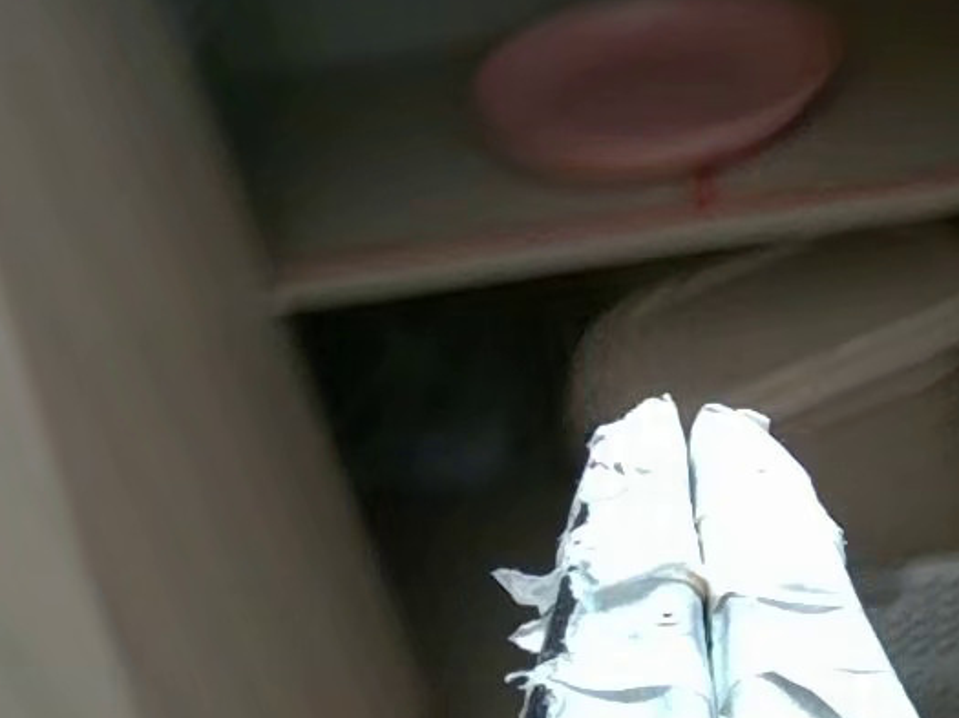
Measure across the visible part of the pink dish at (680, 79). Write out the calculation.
True span ~ 19.0 cm
Edge pixels: (485, 116), (841, 50)
Span in pixels = sqrt((841 - 485)**2 + (116 - 50)**2) = 362 px
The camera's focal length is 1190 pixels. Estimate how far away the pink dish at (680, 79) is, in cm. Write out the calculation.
Depth = focal length * true span / span in pixels = 1190 * 19.0 / 362 = 62.5 cm
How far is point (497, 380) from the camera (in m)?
1.12
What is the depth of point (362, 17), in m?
0.76
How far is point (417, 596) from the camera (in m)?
0.98
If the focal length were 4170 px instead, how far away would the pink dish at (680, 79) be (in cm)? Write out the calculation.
Depth = focal length * true span / span in pixels = 4170 * 19.0 / 362 = 218.9 cm
